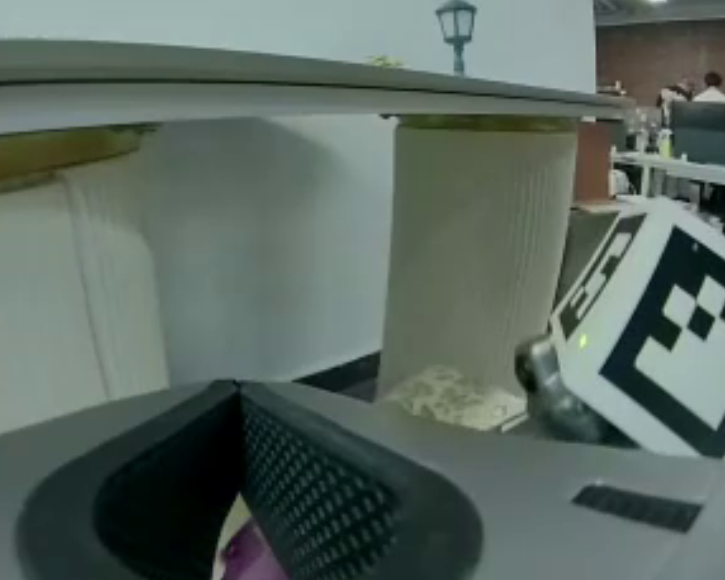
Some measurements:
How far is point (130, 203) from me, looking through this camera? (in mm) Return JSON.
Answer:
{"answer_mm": 226}
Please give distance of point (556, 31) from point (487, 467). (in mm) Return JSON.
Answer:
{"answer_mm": 1553}
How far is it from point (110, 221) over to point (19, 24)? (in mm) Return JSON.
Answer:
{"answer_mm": 513}
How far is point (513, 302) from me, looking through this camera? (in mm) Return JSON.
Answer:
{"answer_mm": 578}
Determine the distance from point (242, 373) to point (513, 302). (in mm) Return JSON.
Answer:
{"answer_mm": 594}
